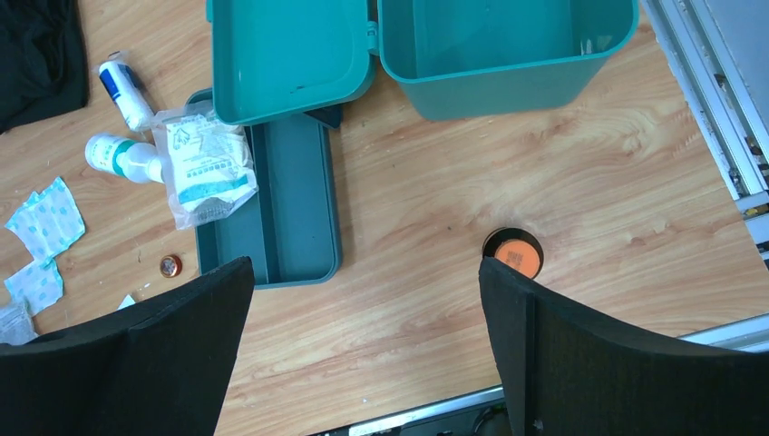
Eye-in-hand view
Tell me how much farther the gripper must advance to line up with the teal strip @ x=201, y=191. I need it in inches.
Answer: 7.6in more.
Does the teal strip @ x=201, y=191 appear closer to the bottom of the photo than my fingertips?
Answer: No.
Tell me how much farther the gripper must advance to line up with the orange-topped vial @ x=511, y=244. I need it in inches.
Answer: 3.0in more.
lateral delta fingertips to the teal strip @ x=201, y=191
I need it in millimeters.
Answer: Probably 177mm to the left.
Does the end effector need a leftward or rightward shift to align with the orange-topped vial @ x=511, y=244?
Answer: From what I can see, right.
